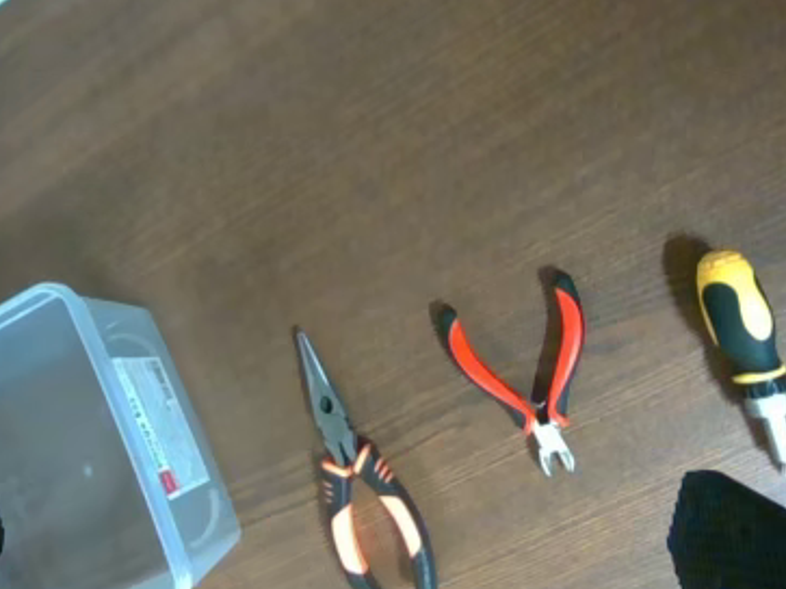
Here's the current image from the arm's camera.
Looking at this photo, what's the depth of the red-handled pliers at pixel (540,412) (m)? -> About 0.387 m.
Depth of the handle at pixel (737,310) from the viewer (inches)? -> About 13.7 in.
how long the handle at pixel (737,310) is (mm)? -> About 67 mm.
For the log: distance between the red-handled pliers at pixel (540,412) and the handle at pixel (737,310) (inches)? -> About 4.4 in.
